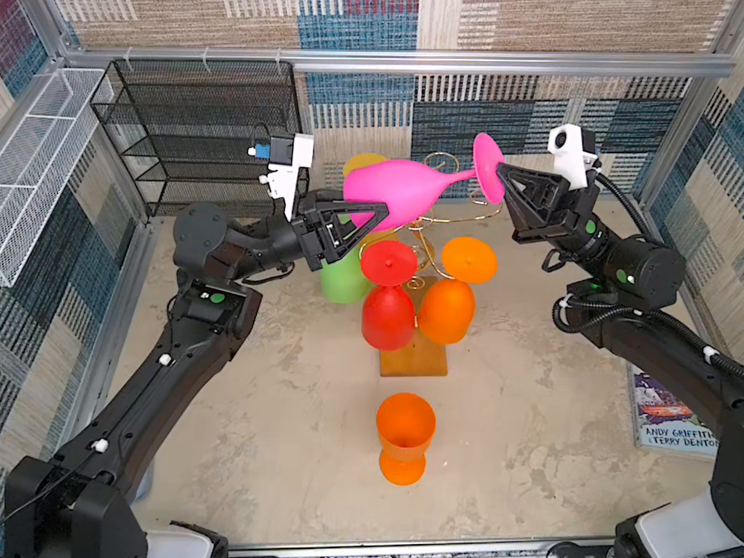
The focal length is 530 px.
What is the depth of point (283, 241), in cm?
58.1
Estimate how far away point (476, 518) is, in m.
0.810
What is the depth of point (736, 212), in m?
0.965
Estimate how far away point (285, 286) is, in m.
1.088
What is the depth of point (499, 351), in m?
0.994
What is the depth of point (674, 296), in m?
0.561
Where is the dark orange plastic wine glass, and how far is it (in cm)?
(406, 424), 79.6 cm
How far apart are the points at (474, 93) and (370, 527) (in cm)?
81.4
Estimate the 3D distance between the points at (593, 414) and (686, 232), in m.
0.484
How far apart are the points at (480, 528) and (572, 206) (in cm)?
52.8
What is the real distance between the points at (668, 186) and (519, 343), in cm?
54.1
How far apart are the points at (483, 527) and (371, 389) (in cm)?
28.5
